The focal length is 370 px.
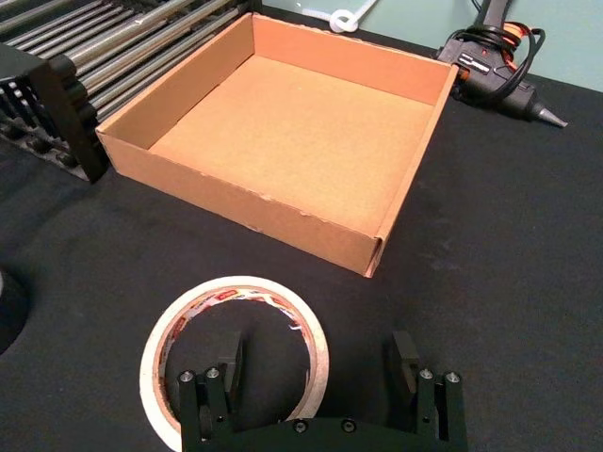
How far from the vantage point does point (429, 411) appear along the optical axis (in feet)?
0.468

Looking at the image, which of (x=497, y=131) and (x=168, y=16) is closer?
(x=168, y=16)

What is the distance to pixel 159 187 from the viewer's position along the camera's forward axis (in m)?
0.262

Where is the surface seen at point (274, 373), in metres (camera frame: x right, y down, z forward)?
(-0.015, 0.073, 0.190)

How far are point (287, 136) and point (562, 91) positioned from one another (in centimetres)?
27.1

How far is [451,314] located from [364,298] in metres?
0.050

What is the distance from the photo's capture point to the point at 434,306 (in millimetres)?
213

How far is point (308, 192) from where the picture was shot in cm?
26.4

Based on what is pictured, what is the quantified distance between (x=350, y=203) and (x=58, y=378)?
19.6 centimetres

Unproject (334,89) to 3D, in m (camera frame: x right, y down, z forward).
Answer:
(0.028, -0.131, 0.342)

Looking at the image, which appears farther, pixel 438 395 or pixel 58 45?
pixel 58 45

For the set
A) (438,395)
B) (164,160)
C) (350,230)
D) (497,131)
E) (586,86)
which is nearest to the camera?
(438,395)

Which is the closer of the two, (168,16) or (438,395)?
(438,395)

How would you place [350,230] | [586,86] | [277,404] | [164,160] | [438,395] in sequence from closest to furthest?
[438,395]
[277,404]
[350,230]
[164,160]
[586,86]

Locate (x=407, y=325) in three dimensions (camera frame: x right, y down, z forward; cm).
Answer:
(5.8, 5.2, 20.6)

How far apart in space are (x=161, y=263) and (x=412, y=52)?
1.091 ft

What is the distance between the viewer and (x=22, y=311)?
0.202m

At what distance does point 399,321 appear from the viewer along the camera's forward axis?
20.7 cm

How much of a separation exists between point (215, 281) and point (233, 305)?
17 millimetres

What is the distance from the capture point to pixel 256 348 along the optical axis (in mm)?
197

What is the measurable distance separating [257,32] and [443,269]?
287 millimetres

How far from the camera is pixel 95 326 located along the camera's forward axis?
0.664 ft

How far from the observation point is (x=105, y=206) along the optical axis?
255 mm
